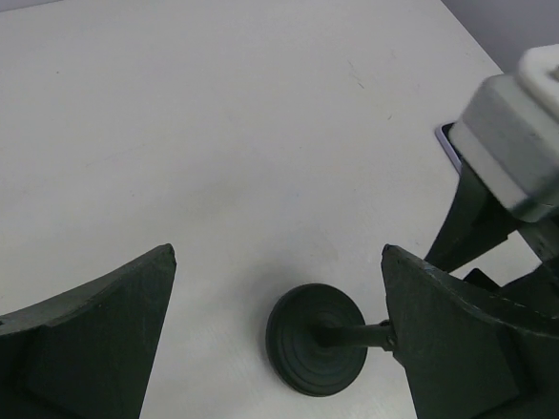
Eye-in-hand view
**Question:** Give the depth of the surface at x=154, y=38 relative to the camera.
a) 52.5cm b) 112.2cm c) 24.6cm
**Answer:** a)

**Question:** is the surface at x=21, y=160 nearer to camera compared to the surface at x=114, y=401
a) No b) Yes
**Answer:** a)

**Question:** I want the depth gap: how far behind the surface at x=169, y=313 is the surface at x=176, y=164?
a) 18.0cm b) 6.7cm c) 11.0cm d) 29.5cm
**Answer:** b)

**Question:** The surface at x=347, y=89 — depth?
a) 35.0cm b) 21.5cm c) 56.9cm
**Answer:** c)

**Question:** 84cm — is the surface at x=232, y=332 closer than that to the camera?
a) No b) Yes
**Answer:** b)

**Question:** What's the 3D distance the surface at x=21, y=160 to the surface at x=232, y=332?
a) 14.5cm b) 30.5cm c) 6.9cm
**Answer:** b)

